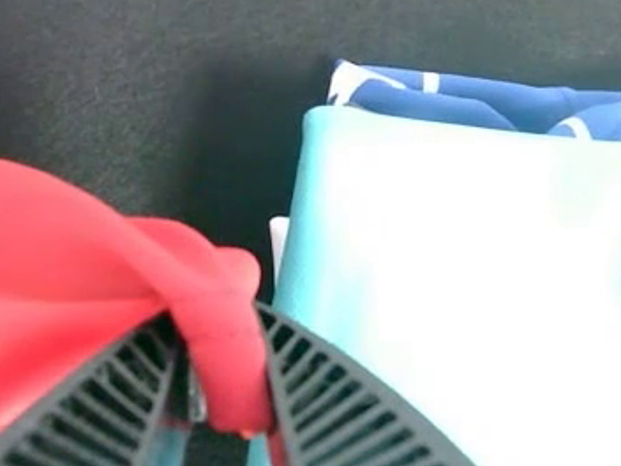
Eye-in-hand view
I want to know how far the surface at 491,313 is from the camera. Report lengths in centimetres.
approx. 20.2 cm
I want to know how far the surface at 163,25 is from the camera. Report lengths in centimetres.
approx. 27.2 cm
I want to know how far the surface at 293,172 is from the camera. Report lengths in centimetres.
approx. 27.1 cm
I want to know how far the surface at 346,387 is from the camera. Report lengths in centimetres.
approx. 11.0 cm
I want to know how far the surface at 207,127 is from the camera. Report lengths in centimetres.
approx. 26.9 cm
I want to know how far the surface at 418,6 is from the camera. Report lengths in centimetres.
approx. 28.6 cm
